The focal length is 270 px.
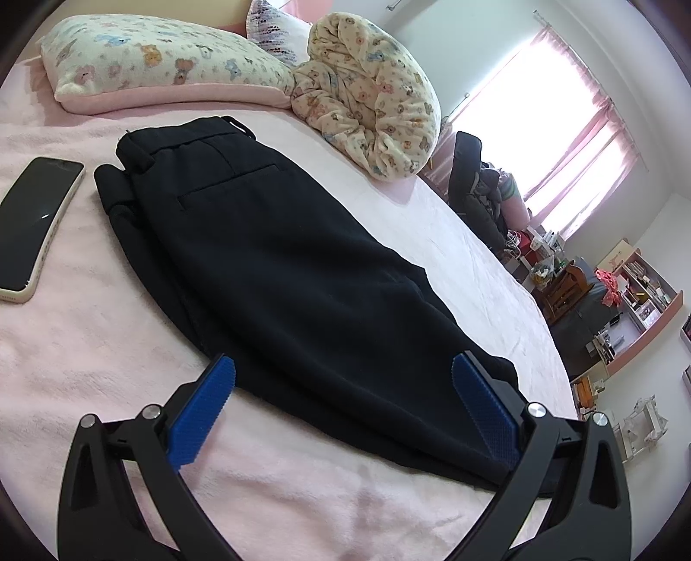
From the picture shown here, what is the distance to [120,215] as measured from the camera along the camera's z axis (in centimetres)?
12.6

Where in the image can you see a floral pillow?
[156,61]

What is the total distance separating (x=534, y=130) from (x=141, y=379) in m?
2.783

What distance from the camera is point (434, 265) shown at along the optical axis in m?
0.518

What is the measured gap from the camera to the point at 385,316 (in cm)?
23.2

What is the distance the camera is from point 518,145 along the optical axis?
1.773 m

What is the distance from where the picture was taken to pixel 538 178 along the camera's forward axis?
5.983 ft

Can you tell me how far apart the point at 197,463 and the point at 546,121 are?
2.867m

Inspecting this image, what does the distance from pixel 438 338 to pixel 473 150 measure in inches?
64.85

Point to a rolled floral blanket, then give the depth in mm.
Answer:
(372, 99), 566 mm

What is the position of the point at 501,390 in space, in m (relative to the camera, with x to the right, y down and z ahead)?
(0.055, 0.038, 0.075)

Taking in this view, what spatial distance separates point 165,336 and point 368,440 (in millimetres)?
144

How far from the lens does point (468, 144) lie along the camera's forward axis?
144.6 centimetres

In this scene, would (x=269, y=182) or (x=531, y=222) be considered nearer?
(x=269, y=182)

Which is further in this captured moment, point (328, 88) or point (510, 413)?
point (328, 88)

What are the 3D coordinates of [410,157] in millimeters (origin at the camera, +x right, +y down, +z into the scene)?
(159, -303, 580)

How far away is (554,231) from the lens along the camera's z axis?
6.713 feet

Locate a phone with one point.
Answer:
(35,225)

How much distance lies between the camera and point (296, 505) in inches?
4.01

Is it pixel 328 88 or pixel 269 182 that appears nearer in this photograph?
pixel 269 182
